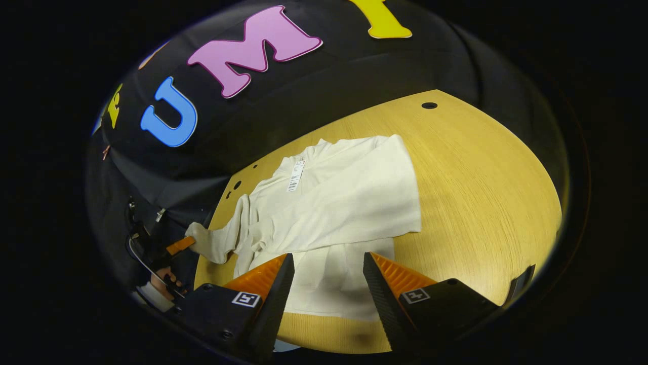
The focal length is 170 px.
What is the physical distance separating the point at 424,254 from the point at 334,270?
13.6 cm

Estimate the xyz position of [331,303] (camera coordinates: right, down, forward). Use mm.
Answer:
(11, 195, 182)

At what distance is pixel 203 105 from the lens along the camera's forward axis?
0.369m

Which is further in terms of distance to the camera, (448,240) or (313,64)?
(313,64)

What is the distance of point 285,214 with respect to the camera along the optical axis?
0.374 m

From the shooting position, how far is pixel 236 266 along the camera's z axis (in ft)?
0.987

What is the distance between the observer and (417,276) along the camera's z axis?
0.087 m

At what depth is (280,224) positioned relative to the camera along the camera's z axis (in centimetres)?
36.2

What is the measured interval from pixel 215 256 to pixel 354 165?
51.4 cm

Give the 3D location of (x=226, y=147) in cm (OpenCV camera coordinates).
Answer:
(-42.3, -19.0, 59.2)

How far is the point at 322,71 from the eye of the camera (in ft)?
1.259

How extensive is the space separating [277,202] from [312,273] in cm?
25.2

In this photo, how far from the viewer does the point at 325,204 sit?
324 mm

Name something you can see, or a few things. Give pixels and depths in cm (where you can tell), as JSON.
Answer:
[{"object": "bench", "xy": [481, 177]}, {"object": "cream garment", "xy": [329, 213], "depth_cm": 30.4}]

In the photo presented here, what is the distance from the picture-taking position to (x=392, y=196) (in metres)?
0.256

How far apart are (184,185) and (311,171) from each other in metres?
0.759

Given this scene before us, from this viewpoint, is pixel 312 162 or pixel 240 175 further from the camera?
pixel 240 175

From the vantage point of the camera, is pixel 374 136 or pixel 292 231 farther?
pixel 374 136
